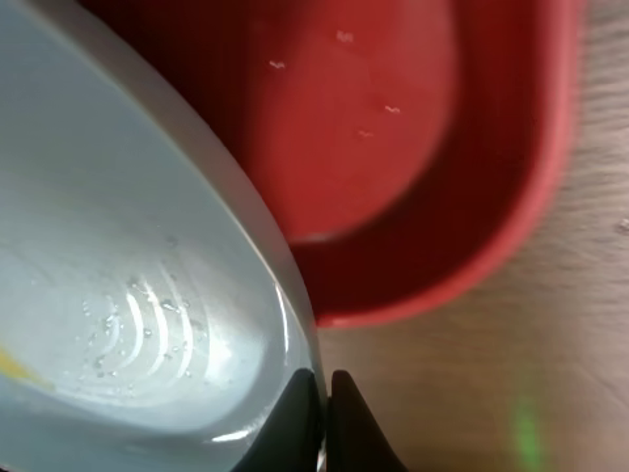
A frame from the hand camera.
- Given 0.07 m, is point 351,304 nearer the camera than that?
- no
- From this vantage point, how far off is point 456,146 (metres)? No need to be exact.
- 0.07 m
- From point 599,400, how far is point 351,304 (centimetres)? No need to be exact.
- 10 cm
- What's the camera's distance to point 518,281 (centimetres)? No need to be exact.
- 10 cm
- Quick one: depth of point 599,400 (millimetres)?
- 135 mm
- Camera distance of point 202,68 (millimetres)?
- 79 mm
